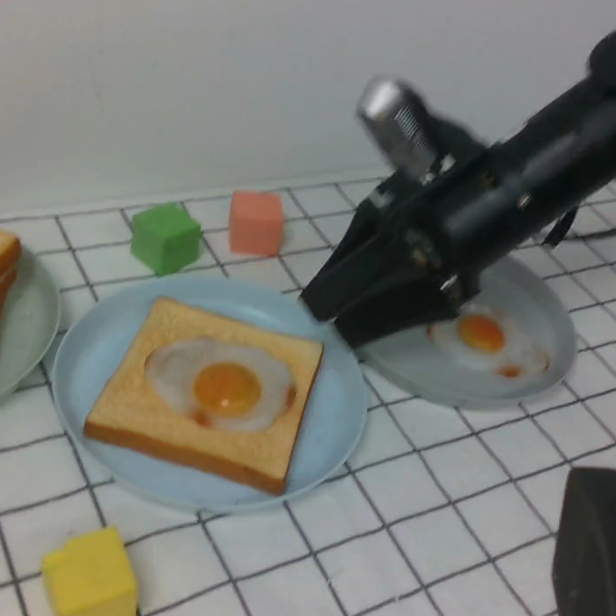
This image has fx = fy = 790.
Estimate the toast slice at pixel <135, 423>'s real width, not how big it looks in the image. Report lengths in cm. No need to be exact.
11cm
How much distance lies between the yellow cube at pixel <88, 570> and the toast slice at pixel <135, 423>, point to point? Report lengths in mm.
102mm
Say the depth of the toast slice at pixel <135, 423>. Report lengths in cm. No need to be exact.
45cm
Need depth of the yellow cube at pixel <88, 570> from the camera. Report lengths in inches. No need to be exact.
14in
